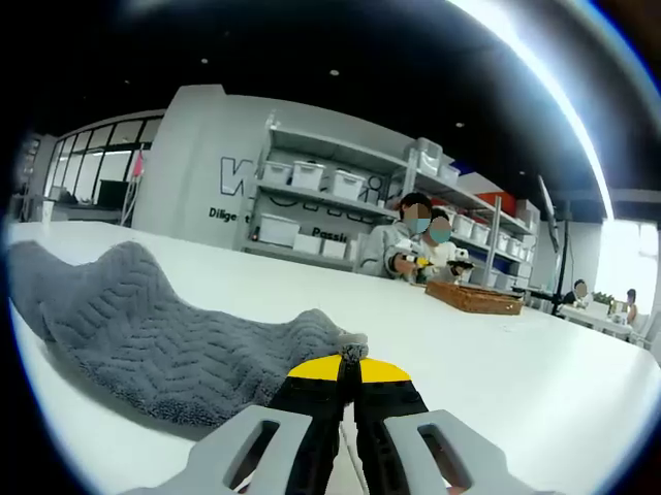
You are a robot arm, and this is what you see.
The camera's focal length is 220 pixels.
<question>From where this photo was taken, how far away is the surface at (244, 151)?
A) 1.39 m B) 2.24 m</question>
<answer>B</answer>
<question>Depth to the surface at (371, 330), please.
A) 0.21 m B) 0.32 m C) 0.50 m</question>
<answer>B</answer>
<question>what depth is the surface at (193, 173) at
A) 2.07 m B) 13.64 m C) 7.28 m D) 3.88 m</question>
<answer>A</answer>
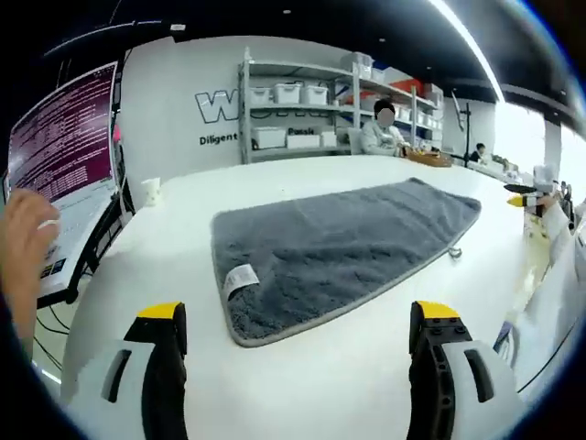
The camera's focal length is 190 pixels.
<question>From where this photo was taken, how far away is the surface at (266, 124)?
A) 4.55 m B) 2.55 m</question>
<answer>B</answer>
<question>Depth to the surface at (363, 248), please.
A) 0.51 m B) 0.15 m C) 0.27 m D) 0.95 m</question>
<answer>C</answer>
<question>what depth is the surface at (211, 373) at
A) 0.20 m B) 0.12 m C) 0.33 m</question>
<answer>B</answer>
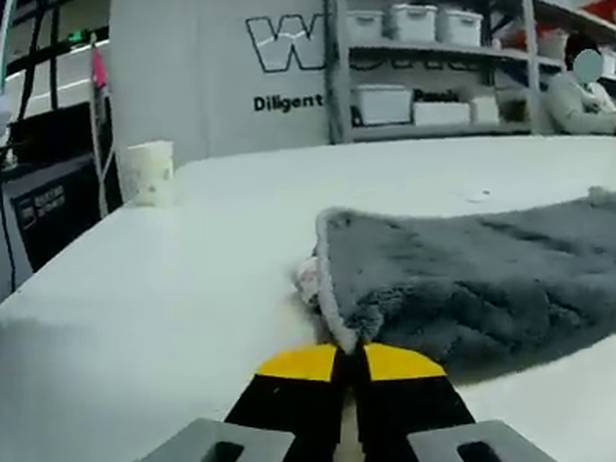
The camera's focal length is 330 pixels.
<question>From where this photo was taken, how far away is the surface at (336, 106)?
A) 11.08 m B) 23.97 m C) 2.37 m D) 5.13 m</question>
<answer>C</answer>
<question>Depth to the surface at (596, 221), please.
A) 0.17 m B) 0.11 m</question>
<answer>A</answer>
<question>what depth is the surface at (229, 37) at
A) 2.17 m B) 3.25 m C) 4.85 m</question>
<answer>A</answer>
